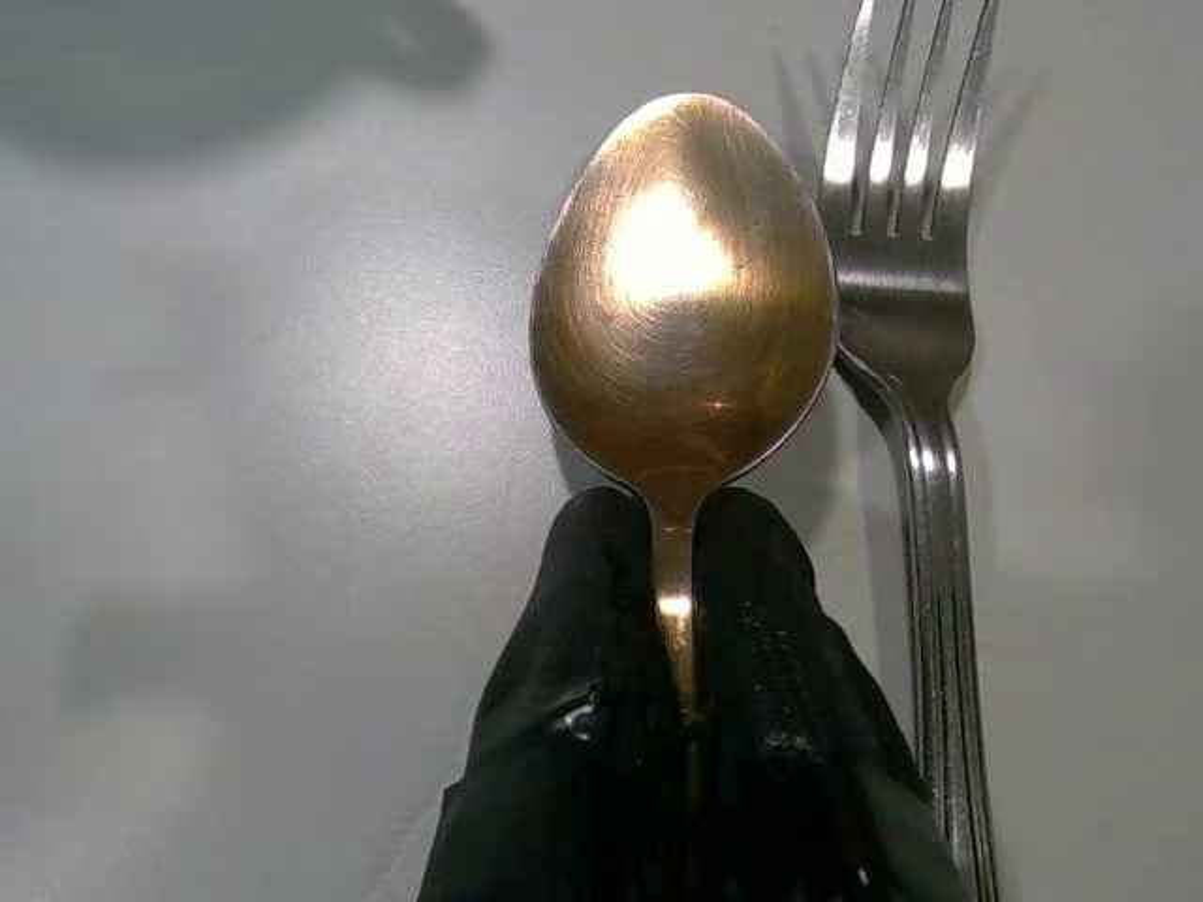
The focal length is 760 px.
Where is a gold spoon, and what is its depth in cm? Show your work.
Pixel: (681, 299)
Edges: (531, 331), (788, 437)
Span in pixels = √((788 - 531)² + (437 - 331)²) = 278 px
Real span ≈ 3.9 cm
Distance = focal length × real span / span in pixels = 760 × 3.9 / 278 = 10.7 cm
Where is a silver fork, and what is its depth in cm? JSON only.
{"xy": [921, 357], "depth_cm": 11.5}
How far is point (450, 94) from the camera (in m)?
0.134
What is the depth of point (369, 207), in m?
0.127
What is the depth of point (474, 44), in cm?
13.6
